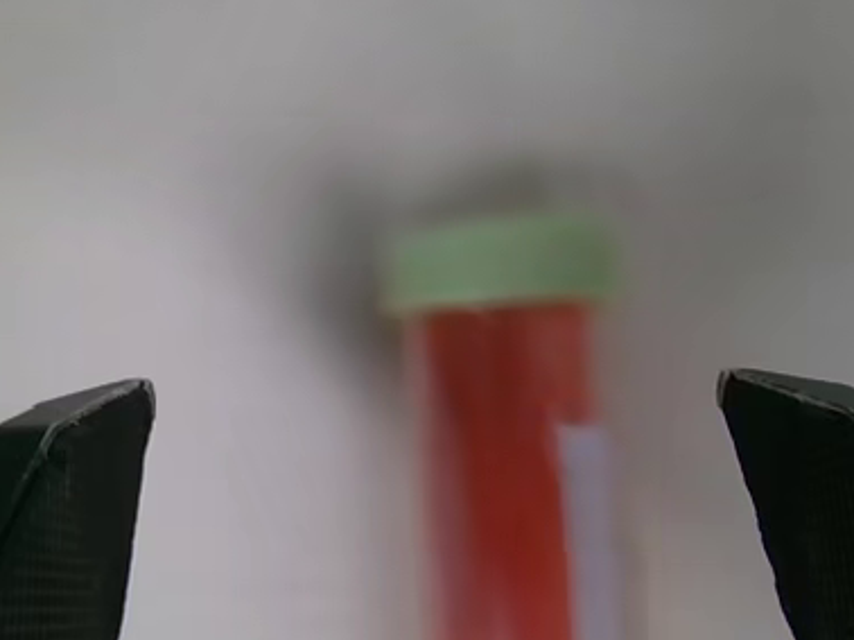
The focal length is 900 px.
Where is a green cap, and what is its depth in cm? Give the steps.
Position in the image: (525, 258)
Edge pixels: (387, 269), (610, 254)
Size in the image = sqrt((610 - 387)^2 + (269 - 254)^2) = 224 px
Actual size: about 3.2 cm
Distance = focal length * actual size / size in the image = 900 * 3.2 / 224 = 12.9 cm
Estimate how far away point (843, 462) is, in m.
0.078
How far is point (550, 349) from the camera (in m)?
0.125
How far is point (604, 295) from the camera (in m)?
0.126
